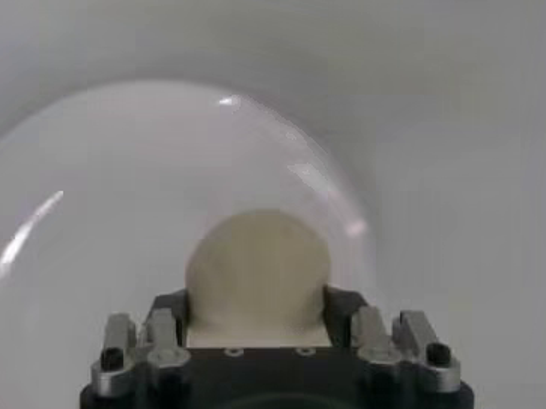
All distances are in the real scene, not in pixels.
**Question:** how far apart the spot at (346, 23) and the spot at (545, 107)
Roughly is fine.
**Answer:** 20 cm

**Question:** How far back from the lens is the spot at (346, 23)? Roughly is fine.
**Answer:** 39 cm

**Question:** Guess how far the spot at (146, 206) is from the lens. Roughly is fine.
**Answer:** 34 cm

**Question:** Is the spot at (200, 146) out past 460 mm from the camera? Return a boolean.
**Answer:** false

